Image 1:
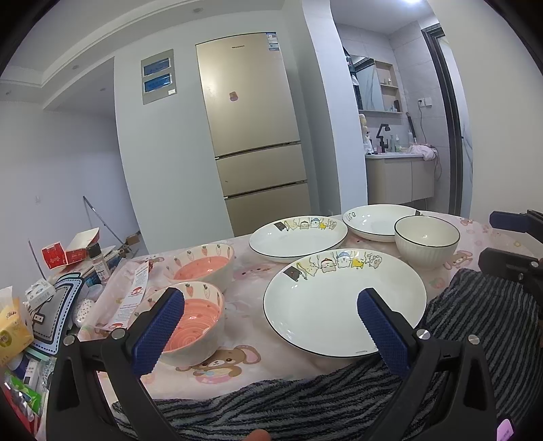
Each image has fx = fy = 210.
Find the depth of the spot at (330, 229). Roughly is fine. 18 in
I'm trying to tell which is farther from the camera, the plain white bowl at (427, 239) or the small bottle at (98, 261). the small bottle
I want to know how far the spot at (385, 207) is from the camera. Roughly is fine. 20 in
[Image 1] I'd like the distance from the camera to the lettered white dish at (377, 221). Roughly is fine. 19 in
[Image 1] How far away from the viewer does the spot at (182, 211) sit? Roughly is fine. 68 in
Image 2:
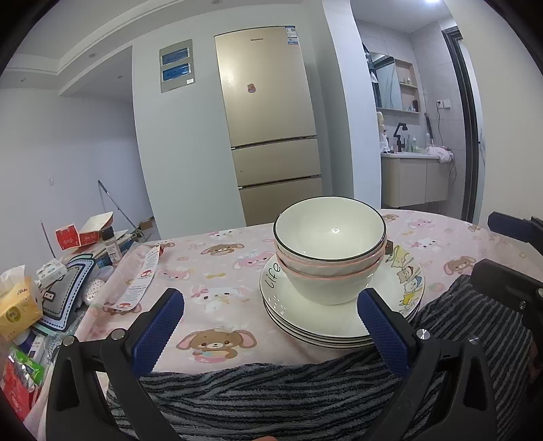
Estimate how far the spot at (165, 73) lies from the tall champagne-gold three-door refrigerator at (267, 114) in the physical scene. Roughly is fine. 47 in
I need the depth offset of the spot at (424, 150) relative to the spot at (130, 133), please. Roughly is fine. -52 in
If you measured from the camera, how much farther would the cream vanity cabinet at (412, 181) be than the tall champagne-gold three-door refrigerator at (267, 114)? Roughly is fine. 10 in
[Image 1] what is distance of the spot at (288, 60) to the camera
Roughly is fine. 55 in
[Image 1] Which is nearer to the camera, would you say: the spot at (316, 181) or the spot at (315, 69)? the spot at (315, 69)
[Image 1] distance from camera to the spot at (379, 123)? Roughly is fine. 65 in
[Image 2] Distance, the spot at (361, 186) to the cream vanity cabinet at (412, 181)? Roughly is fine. 19 in
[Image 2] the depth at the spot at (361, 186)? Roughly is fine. 54 in
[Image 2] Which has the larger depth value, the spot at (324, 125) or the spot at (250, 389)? the spot at (324, 125)
